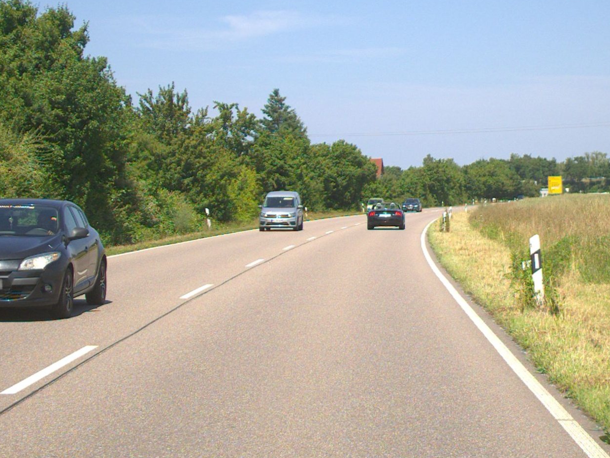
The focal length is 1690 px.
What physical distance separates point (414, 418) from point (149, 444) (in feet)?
6.86

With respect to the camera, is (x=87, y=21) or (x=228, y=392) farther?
(x=87, y=21)

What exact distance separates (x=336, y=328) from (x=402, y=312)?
282 centimetres

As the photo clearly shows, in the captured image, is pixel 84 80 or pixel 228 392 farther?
pixel 84 80

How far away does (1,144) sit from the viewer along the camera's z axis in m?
46.9

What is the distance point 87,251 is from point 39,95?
1238 inches

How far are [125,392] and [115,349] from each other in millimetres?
3522

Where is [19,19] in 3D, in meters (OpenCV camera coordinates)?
(-9.62, -7.01, 57.30)

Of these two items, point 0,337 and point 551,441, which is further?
point 0,337

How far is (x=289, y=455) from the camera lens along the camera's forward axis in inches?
388

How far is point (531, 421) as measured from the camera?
1130cm

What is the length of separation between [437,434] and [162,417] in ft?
6.55

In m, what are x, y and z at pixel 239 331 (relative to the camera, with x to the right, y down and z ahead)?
(-0.72, 1.11, 18.37)

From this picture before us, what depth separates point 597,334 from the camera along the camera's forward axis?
663 inches

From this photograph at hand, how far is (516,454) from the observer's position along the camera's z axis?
990 cm

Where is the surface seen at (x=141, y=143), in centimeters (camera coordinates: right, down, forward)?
(-615, -322, 6381)

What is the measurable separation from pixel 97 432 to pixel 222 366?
4.07m

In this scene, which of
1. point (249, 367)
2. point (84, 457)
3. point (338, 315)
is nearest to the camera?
point (84, 457)

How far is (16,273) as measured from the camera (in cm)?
2126

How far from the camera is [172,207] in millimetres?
68757

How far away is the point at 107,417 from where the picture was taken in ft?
38.1

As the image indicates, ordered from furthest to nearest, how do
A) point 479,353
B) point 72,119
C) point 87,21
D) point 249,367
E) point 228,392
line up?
1. point 87,21
2. point 72,119
3. point 479,353
4. point 249,367
5. point 228,392

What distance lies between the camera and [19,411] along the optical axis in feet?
38.4
